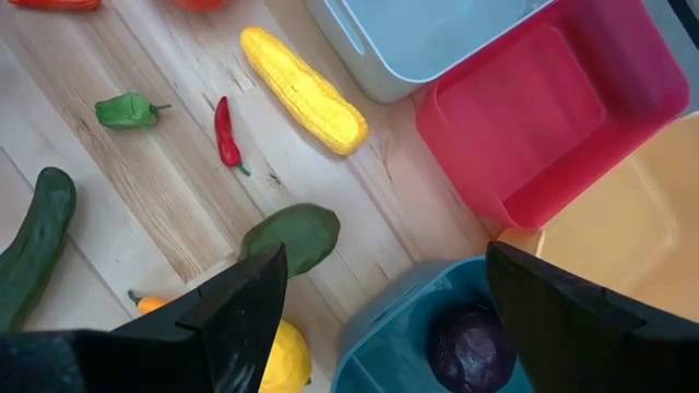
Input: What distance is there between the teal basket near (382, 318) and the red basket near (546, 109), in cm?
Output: I'd say 24.1 cm.
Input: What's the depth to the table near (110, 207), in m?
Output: It's roughly 0.262 m from the lens.
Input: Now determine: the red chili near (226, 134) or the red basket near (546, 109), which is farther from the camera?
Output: The red basket is further.
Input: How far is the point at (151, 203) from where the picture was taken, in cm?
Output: The camera is 26.7 cm from the point at (151, 203).
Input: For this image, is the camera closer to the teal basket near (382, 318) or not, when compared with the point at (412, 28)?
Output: yes
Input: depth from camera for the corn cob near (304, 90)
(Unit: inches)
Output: 10.0 in or so.
